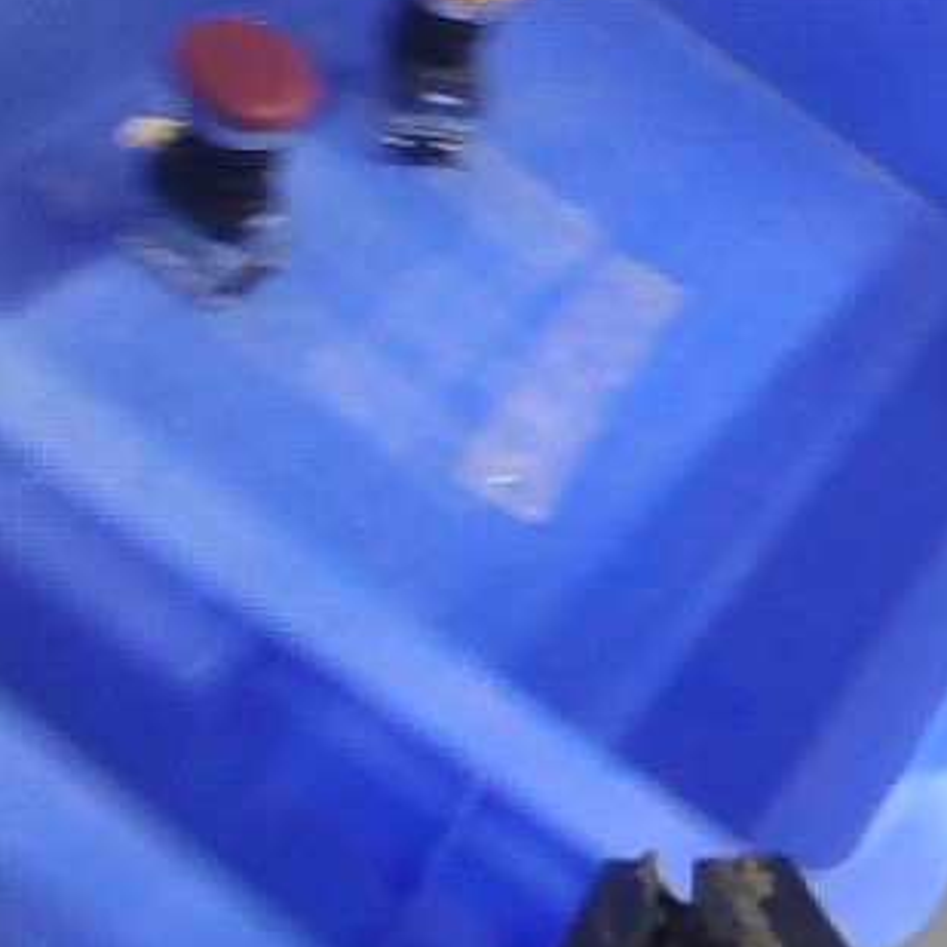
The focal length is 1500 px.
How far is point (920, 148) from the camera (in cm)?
59.1
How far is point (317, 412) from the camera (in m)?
0.452
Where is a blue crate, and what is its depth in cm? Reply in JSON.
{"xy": [203, 684], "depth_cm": 24.1}
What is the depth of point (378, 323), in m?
0.478
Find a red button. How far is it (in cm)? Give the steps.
Pixel: (243, 72)
Edges: (179, 75), (317, 75)
Apparent span = 317 - 179 = 138 px
Real span ≈ 3.7 cm
Distance from the camera = focal length · real span / apparent span = 1500 · 3.7 / 138 = 40.2 cm
